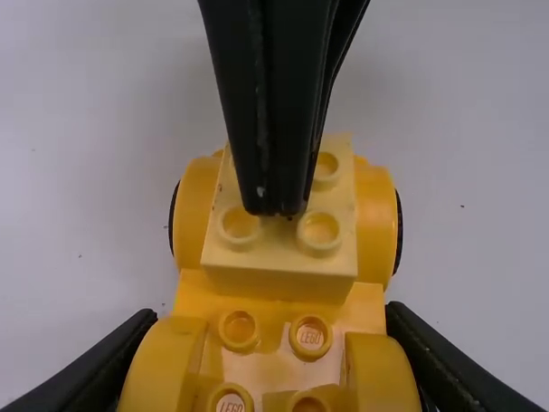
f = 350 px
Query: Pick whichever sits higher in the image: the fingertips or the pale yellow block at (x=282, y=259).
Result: In the image, the pale yellow block at (x=282, y=259) appears higher than the fingertips.
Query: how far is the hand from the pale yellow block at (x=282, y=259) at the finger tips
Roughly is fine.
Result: 32 mm away.
